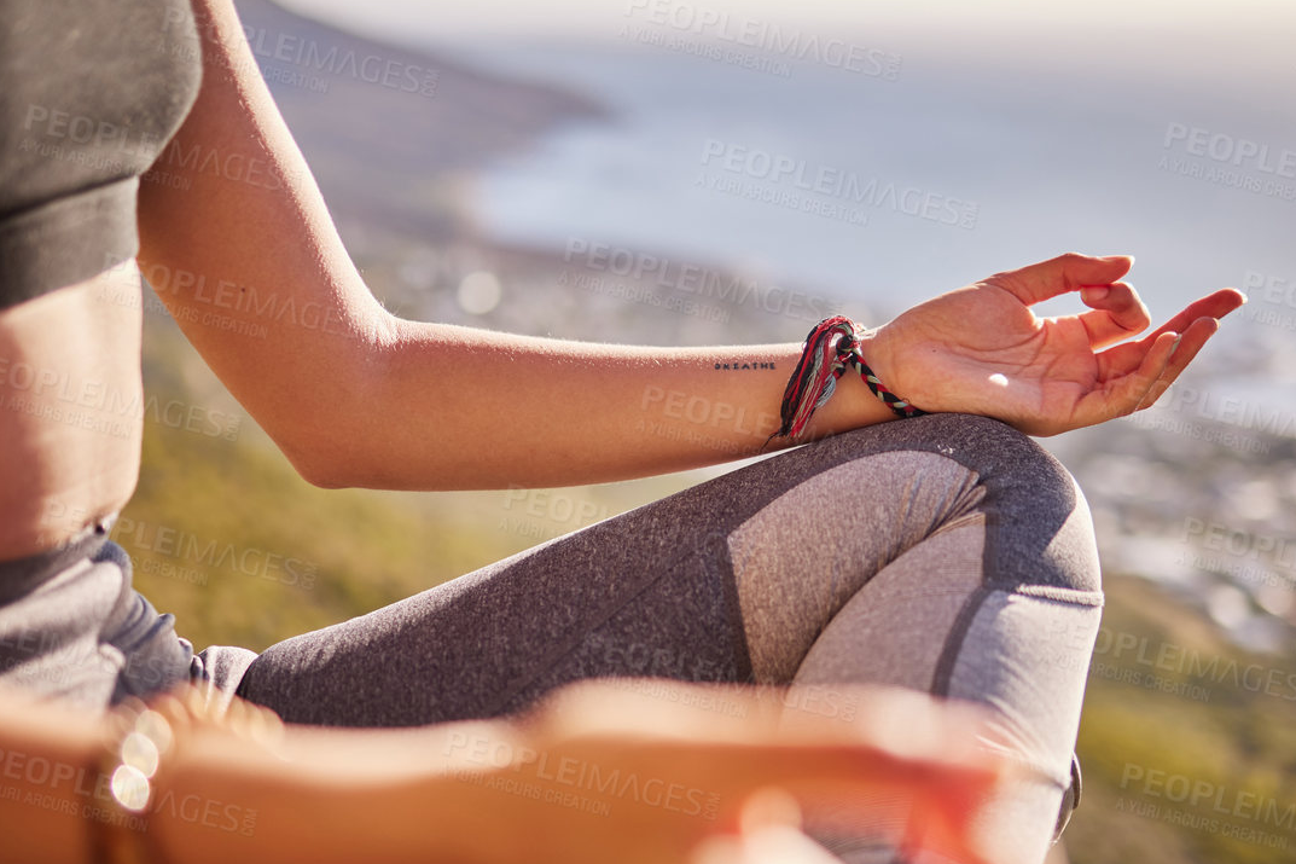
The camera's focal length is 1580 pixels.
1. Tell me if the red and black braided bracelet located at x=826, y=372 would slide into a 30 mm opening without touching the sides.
no
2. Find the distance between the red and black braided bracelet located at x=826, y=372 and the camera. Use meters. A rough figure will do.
0.70 m
